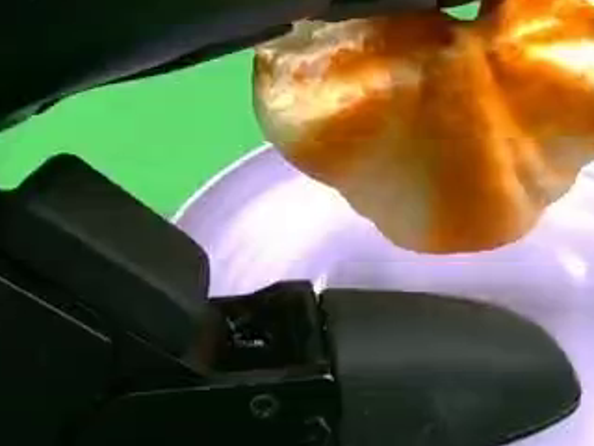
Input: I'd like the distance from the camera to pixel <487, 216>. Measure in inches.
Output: It's roughly 6.7 inches from the lens.
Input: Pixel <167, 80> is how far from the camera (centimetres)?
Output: Pixel <167, 80> sits about 41.7 centimetres away.
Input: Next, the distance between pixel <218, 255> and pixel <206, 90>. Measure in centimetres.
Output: Around 16.8 centimetres.
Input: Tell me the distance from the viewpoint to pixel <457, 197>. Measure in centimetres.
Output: Its depth is about 16.9 centimetres.
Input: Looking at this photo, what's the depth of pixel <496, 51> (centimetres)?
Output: The depth is 15.7 centimetres.
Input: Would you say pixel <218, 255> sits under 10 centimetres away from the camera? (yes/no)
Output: no
